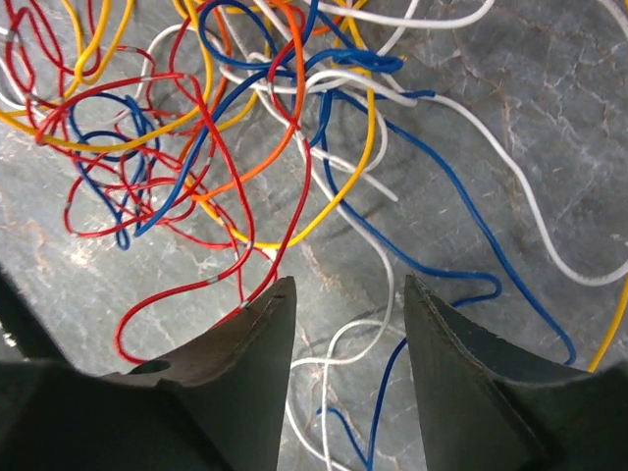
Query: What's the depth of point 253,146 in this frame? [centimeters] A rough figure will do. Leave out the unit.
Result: 17
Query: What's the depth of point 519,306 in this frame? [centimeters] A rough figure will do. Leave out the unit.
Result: 14
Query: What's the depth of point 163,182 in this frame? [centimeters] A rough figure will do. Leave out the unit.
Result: 18
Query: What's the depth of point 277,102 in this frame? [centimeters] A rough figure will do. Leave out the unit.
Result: 15
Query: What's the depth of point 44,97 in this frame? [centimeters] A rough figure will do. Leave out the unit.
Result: 20
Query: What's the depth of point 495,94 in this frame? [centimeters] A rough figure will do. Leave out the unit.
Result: 13
